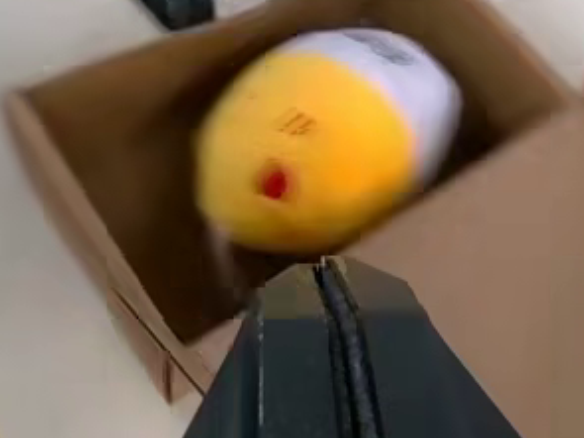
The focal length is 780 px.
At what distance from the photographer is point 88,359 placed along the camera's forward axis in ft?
0.840

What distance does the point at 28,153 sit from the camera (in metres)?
0.239

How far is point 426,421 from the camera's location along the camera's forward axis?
0.213 feet

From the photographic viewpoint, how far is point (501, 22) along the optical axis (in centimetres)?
26.8

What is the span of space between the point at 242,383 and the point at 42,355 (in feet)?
0.678

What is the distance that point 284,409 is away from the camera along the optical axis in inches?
2.54

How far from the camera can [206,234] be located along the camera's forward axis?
0.881 feet

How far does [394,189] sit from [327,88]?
0.037m

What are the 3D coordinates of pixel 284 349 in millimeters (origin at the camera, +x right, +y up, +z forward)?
(-1, -12, 71)

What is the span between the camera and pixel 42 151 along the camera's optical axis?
229mm

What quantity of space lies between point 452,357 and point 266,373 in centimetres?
1.8

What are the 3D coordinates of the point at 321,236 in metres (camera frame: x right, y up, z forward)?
(0.009, -0.005, 0.239)

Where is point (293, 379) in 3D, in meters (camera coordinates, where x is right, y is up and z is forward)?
(0.000, -0.014, 0.068)

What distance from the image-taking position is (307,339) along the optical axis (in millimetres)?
73

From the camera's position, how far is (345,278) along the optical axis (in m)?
0.085
